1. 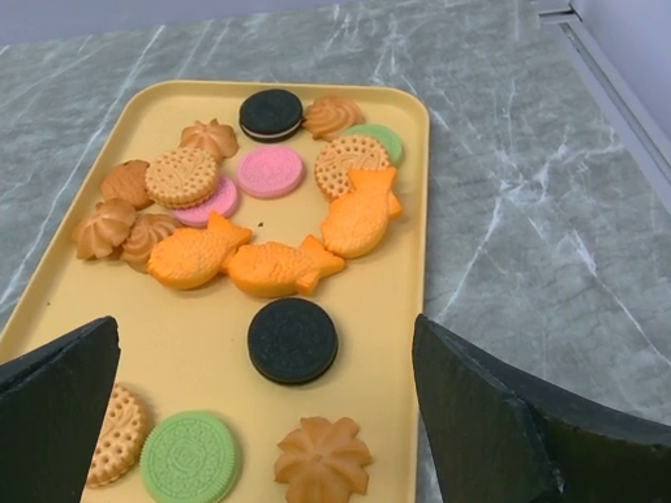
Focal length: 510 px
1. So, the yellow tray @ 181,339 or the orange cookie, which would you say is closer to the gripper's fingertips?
yellow tray
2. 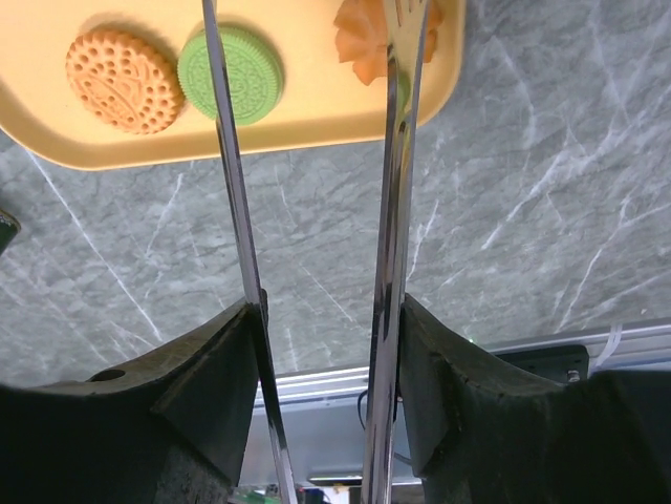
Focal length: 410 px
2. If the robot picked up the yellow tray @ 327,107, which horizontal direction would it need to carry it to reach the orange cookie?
left
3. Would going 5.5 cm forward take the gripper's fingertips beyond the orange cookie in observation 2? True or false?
False
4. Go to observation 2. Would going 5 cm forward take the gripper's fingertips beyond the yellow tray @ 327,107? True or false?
False
